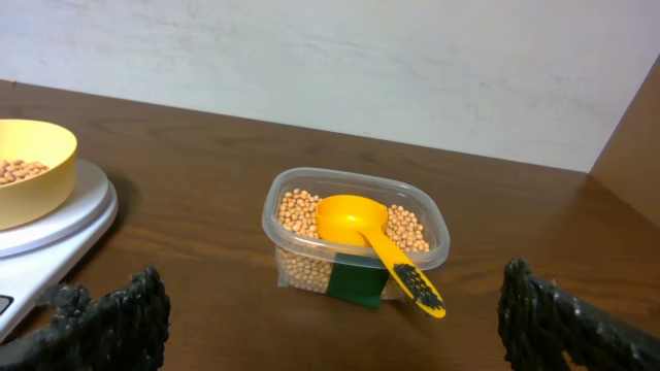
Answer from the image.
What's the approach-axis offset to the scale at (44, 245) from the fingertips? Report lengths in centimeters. 15 cm
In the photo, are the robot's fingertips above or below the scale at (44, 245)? below
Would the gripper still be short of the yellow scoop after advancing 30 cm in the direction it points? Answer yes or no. no
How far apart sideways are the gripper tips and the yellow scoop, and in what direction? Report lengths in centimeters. 2 cm to the right
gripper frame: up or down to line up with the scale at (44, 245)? down
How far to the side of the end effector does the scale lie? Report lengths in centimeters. 23 cm to the left
